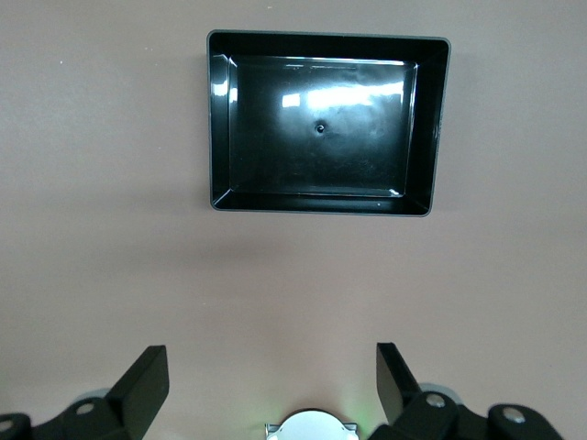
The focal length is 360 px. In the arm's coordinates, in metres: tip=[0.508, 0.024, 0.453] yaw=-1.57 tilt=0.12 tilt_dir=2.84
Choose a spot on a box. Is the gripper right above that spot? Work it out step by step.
Box: pixel (221, 119)
Going straight down, the gripper lands at: (296, 195)
Gap right in the image ≈ -0.113 m
Gap up in the image ≈ 0.124 m
Image right, in the arm's axes = (cos(yaw), sin(yaw)) = (cos(-1.57), sin(-1.57)) = (0.001, -1.000)
Image up, in the arm's axes = (-sin(yaw), cos(yaw)) = (1.000, 0.001)
Move = gap right × image right + gap up × image up = -0.113 × (0.001, -1.000) + 0.124 × (1.000, 0.001) = (0.124, 0.113) m
New position = tip + move = (0.508, 0.024) + (0.124, 0.113) = (0.632, 0.137) m
Length of the move = √(0.124² + 0.113²) = 0.168 m
Lined up (within 0.02 m)? 0.168 ≥ 0.02, so no
